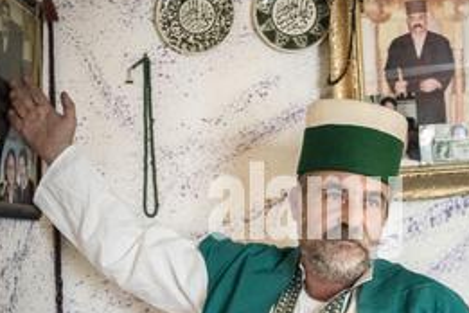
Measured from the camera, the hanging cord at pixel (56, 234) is 2.15 m away.
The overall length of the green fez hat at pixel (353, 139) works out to 0.20 m.
